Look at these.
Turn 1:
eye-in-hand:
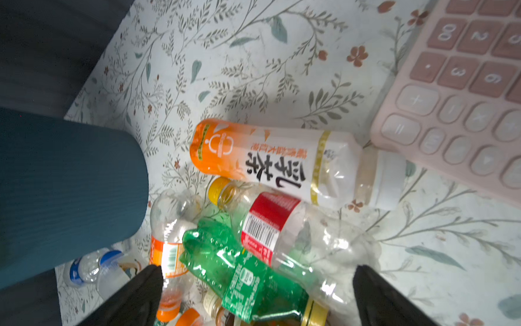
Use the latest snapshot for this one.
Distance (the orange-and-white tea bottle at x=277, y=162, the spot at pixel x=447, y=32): 0.14 m
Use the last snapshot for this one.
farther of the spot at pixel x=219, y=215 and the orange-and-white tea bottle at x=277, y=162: the spot at pixel x=219, y=215
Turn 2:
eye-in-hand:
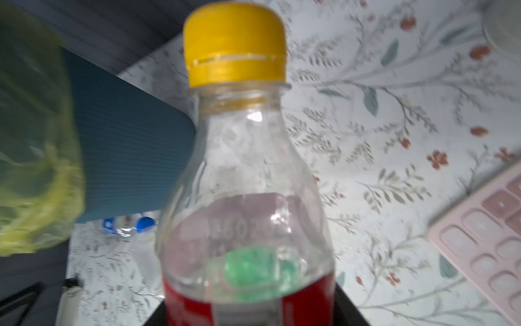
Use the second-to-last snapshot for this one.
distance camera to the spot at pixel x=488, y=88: 0.12 m
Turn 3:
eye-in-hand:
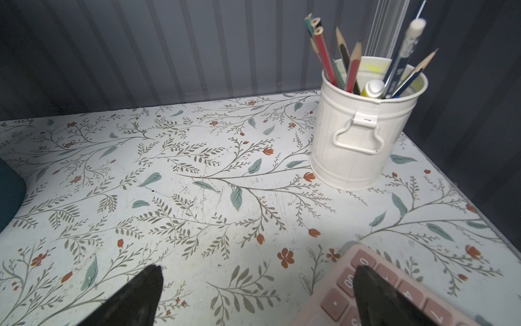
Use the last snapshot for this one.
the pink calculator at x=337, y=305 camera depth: 0.15 m
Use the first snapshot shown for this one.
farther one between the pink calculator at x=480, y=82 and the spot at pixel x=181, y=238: the spot at pixel x=181, y=238
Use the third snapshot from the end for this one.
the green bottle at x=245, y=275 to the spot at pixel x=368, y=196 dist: 0.13 m
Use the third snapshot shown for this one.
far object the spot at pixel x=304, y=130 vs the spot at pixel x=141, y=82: the spot at pixel x=141, y=82
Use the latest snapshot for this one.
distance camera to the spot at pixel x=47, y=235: 0.23 m
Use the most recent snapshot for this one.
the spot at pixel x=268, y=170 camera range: 0.28 m
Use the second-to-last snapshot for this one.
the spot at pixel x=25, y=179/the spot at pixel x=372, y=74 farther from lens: the spot at pixel x=372, y=74
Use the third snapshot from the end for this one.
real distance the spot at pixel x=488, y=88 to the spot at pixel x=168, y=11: 0.39 m
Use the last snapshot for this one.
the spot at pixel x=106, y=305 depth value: 0.07 m
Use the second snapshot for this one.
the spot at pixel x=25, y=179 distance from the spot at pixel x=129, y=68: 0.49 m
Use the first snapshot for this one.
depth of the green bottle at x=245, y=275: 0.20 m
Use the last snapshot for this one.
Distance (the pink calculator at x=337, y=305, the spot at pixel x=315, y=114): 0.29 m
